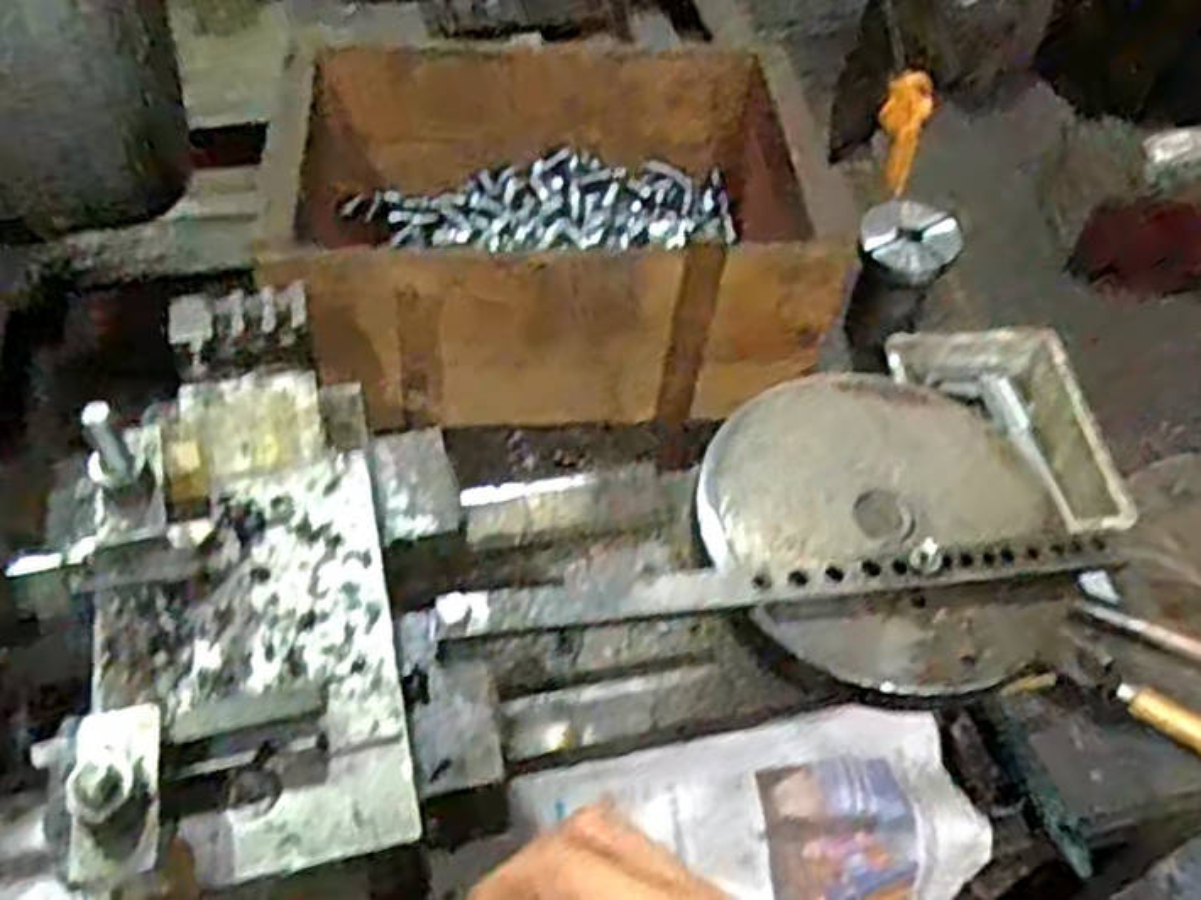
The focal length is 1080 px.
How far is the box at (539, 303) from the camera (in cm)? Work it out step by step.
Opposite edges: (257, 262), (854, 254)
Real span ≈ 41.6 cm
Span in the image = √((854 - 257)² + (262 - 254)²) = 597 px
Distance = focal length · real span / span in the image = 1080 · 41.6 / 597 = 75.3 cm
